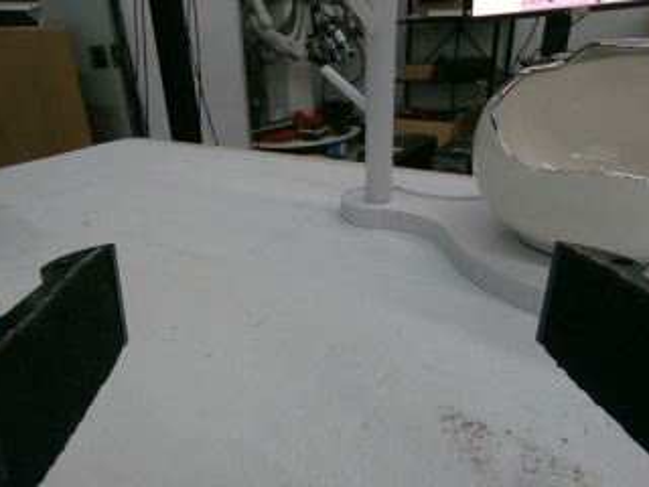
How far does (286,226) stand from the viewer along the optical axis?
0.339 m

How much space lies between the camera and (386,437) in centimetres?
16.1

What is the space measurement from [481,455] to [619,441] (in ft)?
0.157

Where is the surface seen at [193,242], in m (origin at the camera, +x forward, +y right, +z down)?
(0.319, -0.097, -0.001)

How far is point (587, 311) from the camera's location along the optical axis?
86mm

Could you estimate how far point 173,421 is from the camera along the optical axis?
0.550 feet

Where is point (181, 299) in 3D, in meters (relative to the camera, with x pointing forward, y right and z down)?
(0.248, -0.083, 0.032)

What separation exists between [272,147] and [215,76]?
1.949ft

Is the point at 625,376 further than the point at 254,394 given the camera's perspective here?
No

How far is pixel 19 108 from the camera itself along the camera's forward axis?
5.381ft

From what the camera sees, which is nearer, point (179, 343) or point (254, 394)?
point (254, 394)

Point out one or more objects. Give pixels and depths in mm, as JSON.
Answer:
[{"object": "white bowl", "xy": [611, 153], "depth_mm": 289}, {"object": "white post", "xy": [380, 96], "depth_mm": 311}]

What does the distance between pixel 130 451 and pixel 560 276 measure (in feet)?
0.491

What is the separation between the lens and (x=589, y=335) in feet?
0.281

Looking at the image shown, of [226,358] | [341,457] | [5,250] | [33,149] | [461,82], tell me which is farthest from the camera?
[461,82]

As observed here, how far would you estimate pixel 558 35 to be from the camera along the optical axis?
1.573 metres

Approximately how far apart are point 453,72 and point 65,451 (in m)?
3.085

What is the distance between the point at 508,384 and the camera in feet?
0.604
